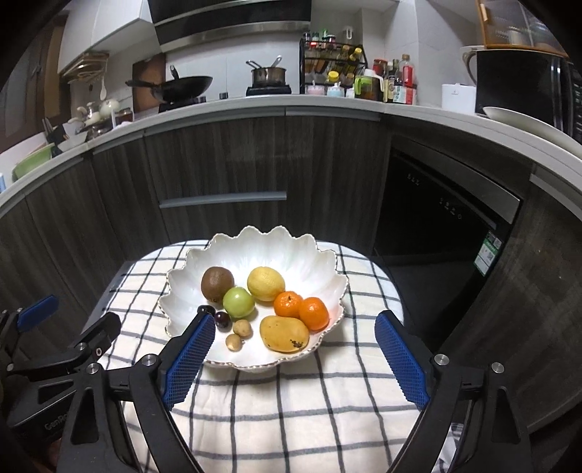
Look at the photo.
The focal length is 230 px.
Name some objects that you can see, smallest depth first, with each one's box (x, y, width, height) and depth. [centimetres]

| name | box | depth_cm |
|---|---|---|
| yellow mango | [260, 315, 50, 38] | 27.1 |
| orange tangerine | [299, 297, 31, 34] | 28.3 |
| small beige longan | [225, 334, 17, 17] | 28.3 |
| small beige longan | [233, 319, 19, 19] | 29.8 |
| green apple | [223, 287, 32, 32] | 31.4 |
| orange tangerine | [273, 291, 30, 27] | 31.6 |
| yellow lemon | [247, 267, 38, 35] | 33.5 |
| brown kiwi | [201, 267, 34, 36] | 33.7 |
| white scalloped bowl | [159, 226, 188, 146] | 39.5 |
| black frying pan | [125, 65, 88, 38] | 72.3 |
| metal saucepan | [246, 56, 40, 32] | 77.5 |

